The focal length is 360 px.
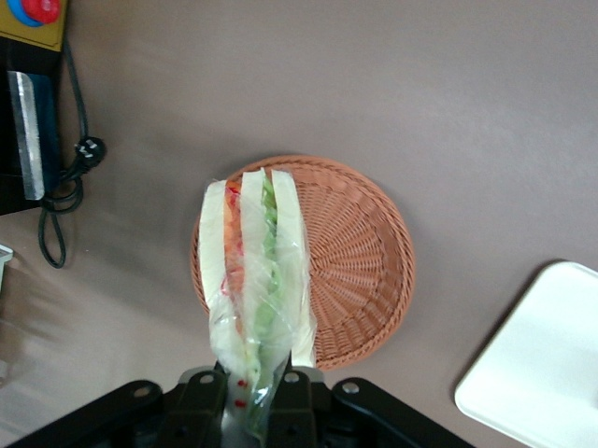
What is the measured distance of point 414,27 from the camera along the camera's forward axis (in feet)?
1.37

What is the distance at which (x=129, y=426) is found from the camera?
0.10 metres

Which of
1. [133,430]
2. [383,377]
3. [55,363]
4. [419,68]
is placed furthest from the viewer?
[55,363]

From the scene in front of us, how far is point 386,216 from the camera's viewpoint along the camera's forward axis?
43.1 cm

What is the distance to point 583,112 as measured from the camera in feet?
1.35

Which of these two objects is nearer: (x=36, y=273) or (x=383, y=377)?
(x=383, y=377)

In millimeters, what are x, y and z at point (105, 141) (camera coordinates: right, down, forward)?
(-284, -127, 521)

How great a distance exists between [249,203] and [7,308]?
71.3 centimetres

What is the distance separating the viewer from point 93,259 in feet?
1.90

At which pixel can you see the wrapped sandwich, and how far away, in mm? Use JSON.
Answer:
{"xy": [255, 279], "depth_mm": 131}

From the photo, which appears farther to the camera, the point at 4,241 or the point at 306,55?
the point at 4,241

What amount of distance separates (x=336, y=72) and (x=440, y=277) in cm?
30.0

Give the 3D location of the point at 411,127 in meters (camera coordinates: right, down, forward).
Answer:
(0.136, -0.125, 0.447)

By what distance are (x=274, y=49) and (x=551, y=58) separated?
1.048 feet

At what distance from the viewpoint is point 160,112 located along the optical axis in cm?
49.7

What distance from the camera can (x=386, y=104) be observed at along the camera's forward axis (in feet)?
1.46

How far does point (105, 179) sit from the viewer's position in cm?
53.8

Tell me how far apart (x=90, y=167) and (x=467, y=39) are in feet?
1.73
